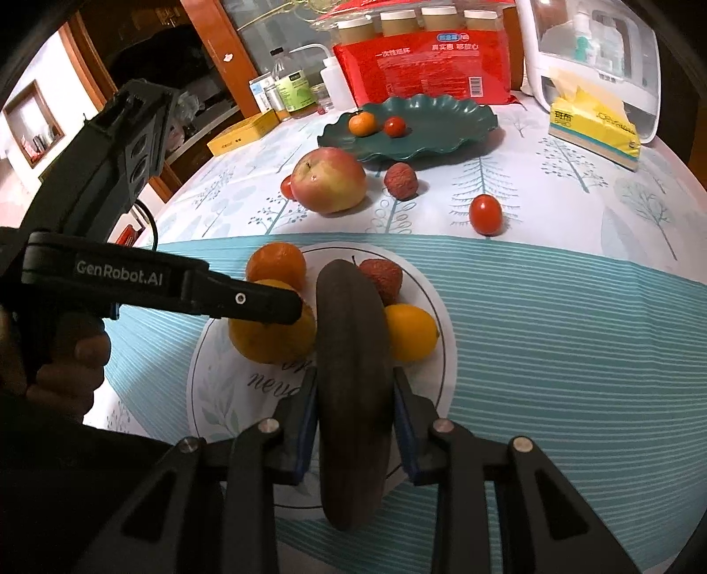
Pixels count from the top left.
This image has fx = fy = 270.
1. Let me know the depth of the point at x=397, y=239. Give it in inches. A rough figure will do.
8 in
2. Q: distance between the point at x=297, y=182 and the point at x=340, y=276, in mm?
140 mm
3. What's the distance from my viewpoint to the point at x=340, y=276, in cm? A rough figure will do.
13 cm
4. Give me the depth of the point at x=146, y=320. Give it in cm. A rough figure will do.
26 cm
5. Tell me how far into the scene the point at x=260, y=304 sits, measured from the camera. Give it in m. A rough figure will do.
0.12 m
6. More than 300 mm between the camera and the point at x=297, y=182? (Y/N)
N
